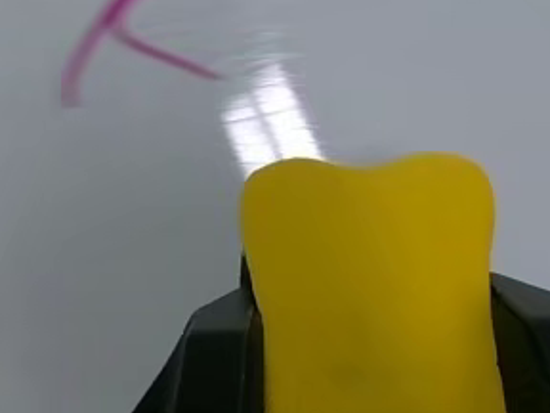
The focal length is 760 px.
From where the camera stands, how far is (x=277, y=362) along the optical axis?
0.270ft

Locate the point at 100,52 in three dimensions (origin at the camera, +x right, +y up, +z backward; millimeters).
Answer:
(-32, 28, -142)

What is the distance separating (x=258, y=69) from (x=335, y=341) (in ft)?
0.230

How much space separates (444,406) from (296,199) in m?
0.030

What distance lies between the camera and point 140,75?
140 mm

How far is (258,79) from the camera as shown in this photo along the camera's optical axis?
0.458ft

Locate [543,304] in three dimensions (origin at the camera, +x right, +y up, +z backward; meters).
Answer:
(0.030, -0.011, -0.084)

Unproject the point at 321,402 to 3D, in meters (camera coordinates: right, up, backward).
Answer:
(0.005, -0.021, -0.080)

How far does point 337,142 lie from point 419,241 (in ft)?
0.153

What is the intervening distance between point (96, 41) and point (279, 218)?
0.069 m

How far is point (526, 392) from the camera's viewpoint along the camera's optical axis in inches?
2.94

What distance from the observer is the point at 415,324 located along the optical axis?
8.5 cm

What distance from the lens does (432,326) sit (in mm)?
84

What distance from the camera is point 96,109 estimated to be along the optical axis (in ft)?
0.452

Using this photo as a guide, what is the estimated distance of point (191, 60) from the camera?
0.141 metres

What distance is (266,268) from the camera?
89mm
